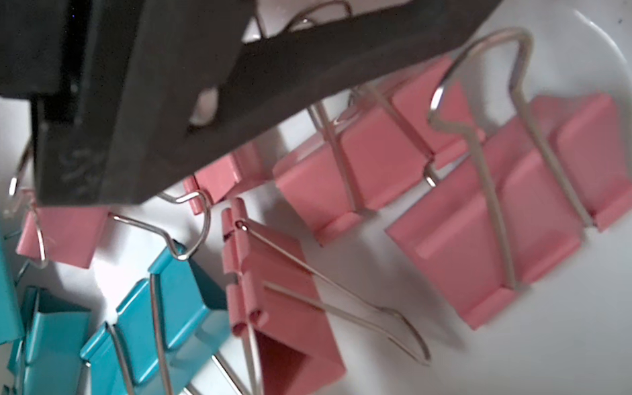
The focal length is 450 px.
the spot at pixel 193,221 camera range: 5.8 inches.
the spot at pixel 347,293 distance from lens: 5.6 inches.
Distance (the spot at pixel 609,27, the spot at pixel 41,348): 7.2 inches.
